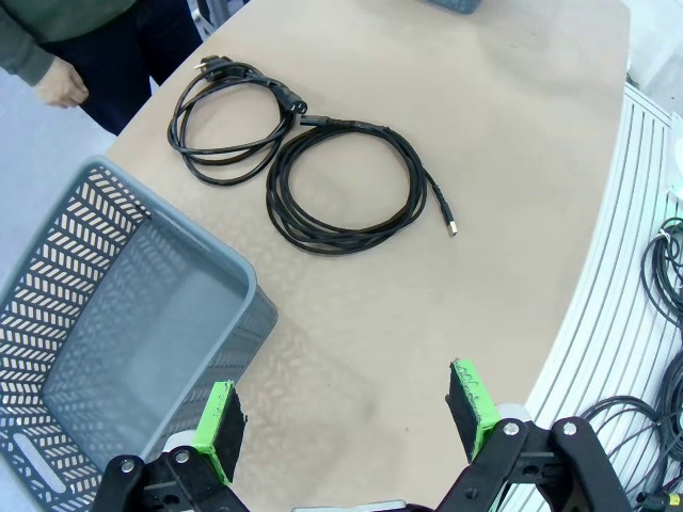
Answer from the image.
Measured from the camera, the farther of the spot at pixel [645, 137] and the spot at pixel [648, 421] is the spot at pixel [645, 137].
The spot at pixel [498, 155] lies at a distance from the floor at pixel [651, 364] of about 17.4 inches.
In this image, the depth of the floor at pixel [651, 364] is roughly 18.6 inches.
The z-distance from the camera to the spot at pixel [17, 204] is 52.7 inches.
As far as I can tell, the spot at pixel [167, 395] is 14.1 inches from the camera.
The distance from the camera to the spot at pixel [503, 342] is 14.2 inches.
The real-world distance between the spot at pixel [167, 395] and the spot at pixel [648, 421] is approximately 27.5 inches.
